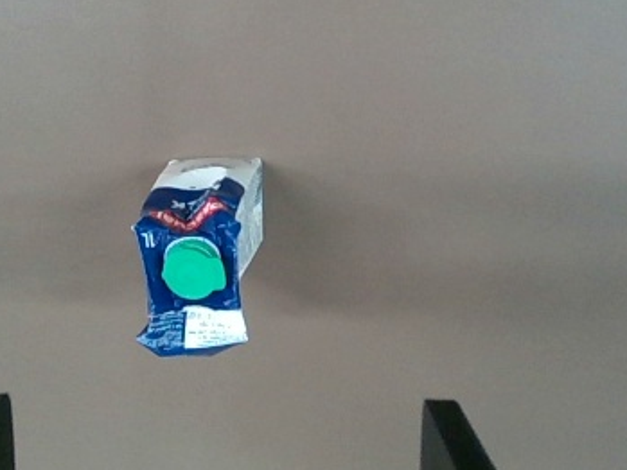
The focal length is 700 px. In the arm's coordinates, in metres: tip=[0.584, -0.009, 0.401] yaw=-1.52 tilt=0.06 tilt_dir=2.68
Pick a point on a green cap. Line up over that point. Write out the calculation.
Green cap: at (191, 268)
Spot straight below the gripper: (266, 154)
Error right in the picture: about -0.037 m
Error up in the picture: about -0.031 m
Picture right, in the arm's axes = (cos(yaw), sin(yaw)) = (cos(-1.52), sin(-1.52)) = (0.051, -0.999)
Picture up, in the arm's axes = (-sin(yaw), cos(yaw)) = (0.999, 0.051)
Move = error right * picture right + error up * picture up = -0.037 * (0.051, -0.999) + (-0.031) * (0.999, 0.051) = (-0.033, 0.035) m
Target = tip + move = (0.584, -0.009) + (-0.033, 0.035) = (0.551, 0.026) m
Distance to move = sqrt((-0.033)^2 + 0.035^2) = 0.048 m
Lined up to begin with (within 0.02 m)? 0.048 >= 0.02, so no
